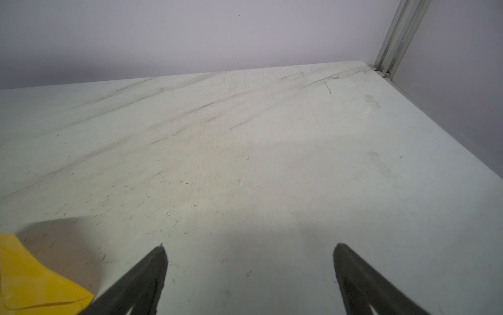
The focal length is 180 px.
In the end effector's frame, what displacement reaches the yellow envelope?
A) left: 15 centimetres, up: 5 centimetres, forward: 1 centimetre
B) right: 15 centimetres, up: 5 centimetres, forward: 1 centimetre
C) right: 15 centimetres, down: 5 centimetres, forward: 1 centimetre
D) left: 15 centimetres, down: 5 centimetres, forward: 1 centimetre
D
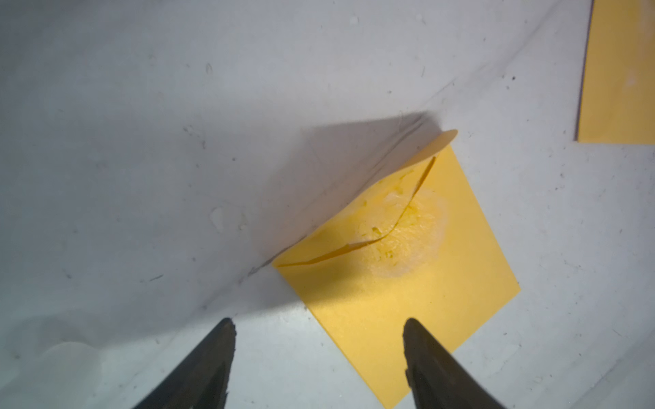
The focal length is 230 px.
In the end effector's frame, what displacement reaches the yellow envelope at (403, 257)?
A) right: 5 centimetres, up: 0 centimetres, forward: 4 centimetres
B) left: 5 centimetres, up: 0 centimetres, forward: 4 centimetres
A
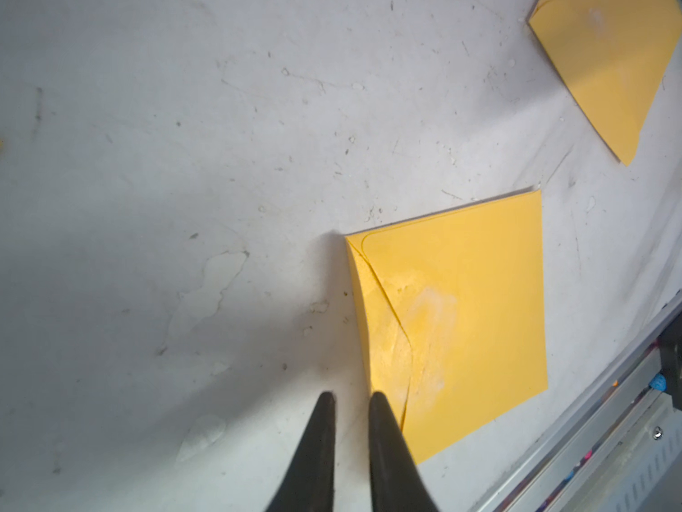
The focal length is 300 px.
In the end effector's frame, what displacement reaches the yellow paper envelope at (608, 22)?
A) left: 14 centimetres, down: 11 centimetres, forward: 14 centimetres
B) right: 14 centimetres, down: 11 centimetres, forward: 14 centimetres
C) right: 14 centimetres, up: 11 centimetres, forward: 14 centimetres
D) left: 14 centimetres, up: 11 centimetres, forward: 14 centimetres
C
